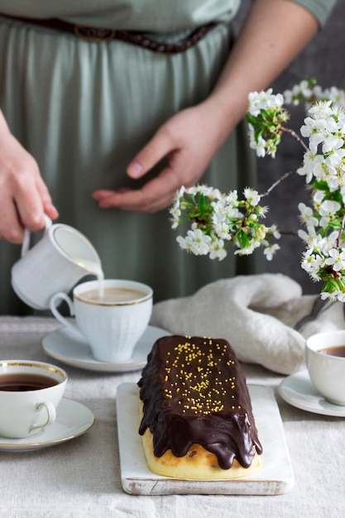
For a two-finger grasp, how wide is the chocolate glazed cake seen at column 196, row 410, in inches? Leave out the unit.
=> 4.0
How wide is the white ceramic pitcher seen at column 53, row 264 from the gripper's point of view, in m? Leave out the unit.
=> 0.084
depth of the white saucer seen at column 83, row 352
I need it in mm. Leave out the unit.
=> 1305
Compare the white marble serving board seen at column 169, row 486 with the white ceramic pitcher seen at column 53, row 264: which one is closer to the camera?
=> white marble serving board
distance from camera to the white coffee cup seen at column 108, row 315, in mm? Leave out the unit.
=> 1257
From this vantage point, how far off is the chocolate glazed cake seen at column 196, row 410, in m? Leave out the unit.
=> 1.041
